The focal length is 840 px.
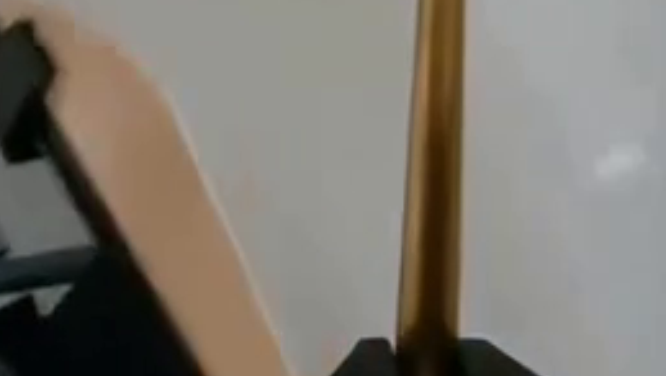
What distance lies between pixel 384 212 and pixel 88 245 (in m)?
0.152

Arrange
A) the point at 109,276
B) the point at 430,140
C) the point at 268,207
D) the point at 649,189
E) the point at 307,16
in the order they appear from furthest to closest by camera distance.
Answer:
the point at 109,276 → the point at 268,207 → the point at 307,16 → the point at 649,189 → the point at 430,140

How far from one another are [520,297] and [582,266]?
0.018 m

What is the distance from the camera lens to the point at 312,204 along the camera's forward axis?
226 mm

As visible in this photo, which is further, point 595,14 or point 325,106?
point 325,106

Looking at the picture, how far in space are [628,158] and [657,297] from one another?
0.091 ft

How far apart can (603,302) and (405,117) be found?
0.062m

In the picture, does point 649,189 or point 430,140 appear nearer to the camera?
point 430,140

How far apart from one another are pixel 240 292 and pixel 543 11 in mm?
133

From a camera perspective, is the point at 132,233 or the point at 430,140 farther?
the point at 132,233

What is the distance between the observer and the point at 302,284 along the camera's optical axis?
23.5cm

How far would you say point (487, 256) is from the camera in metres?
0.188

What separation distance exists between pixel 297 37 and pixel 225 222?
0.217 ft

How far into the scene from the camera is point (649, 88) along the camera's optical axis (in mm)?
153

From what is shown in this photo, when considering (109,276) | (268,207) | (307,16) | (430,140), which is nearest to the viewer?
(430,140)

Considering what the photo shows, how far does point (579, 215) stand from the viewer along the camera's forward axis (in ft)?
0.555

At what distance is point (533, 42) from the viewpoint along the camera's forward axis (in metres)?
0.168

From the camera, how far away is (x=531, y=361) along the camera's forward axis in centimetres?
18.6

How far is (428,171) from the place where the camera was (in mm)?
103

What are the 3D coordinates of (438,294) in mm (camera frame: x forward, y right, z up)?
(100, 13, -13)

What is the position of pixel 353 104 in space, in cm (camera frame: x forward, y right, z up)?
(20.7, 0.5, 2.0)

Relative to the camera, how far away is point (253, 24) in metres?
0.227

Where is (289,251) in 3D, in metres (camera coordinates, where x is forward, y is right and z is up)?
(0.237, -0.012, -0.018)
